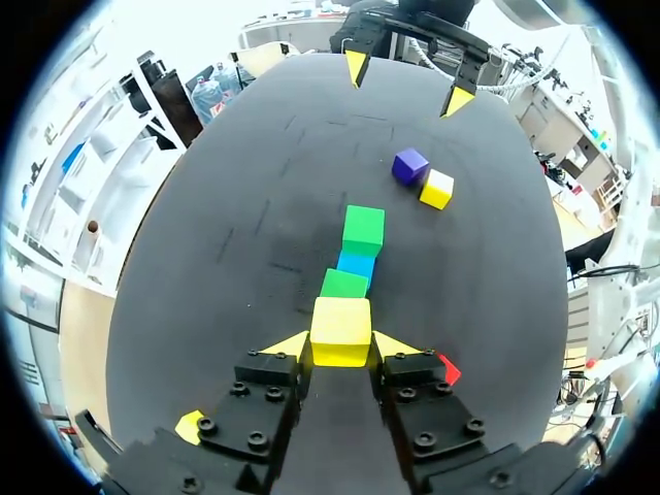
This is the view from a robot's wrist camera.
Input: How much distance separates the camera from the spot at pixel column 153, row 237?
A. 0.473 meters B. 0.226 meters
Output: B. 0.226 meters
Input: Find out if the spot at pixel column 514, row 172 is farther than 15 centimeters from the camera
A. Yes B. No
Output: A. Yes
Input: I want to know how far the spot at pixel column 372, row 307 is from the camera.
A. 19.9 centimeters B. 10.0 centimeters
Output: A. 19.9 centimeters
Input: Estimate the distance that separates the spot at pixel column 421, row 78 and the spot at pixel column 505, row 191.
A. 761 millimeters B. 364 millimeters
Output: B. 364 millimeters
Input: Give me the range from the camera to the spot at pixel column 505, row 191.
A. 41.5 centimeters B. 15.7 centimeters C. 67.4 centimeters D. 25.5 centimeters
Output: D. 25.5 centimeters
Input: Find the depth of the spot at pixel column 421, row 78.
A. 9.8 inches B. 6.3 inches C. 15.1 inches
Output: C. 15.1 inches
